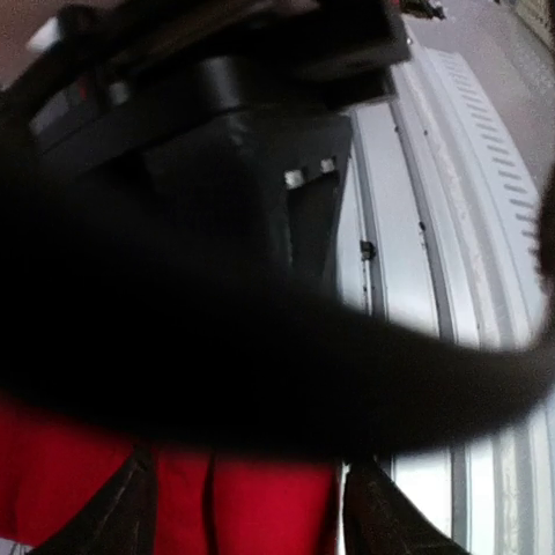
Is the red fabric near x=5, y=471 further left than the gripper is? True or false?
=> true
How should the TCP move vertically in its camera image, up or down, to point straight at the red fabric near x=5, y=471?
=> Down from the camera's view.
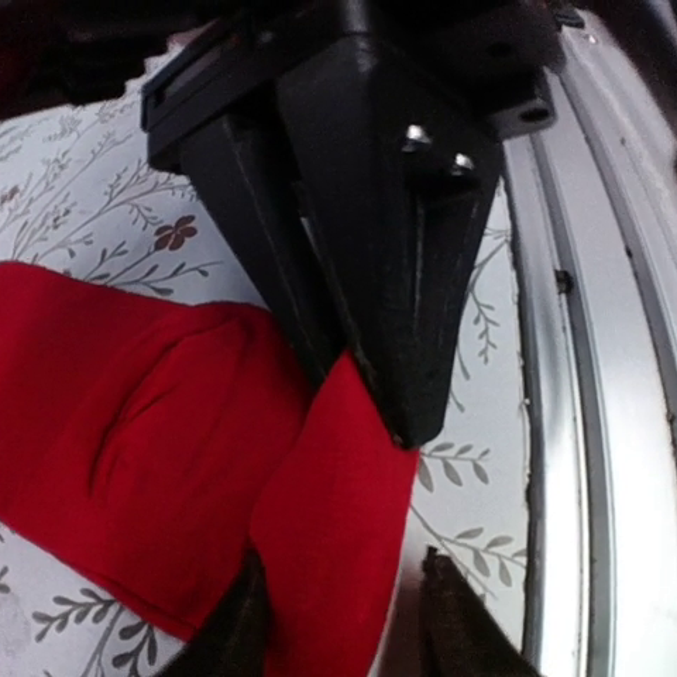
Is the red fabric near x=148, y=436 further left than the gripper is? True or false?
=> true
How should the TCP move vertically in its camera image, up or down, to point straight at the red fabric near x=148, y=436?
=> Up from the camera's view.
